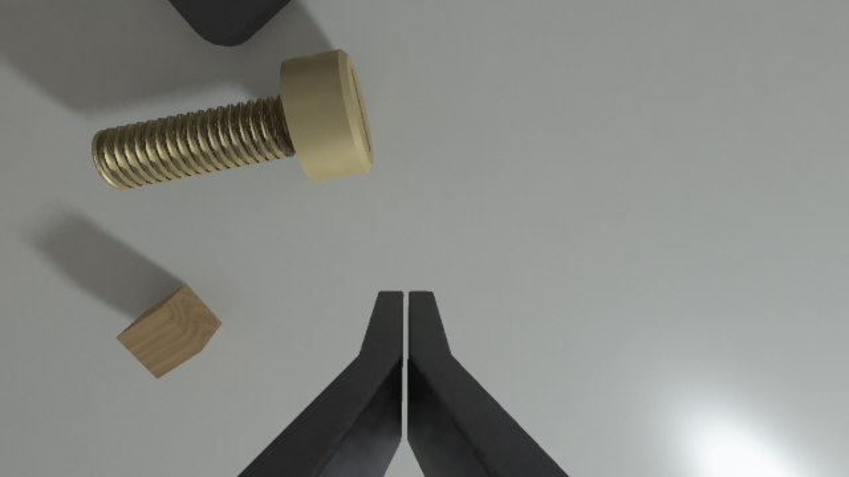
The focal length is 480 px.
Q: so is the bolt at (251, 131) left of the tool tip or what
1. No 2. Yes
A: 2
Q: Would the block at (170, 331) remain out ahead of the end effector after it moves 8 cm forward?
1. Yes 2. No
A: 2
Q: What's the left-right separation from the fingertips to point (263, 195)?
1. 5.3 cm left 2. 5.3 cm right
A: 1
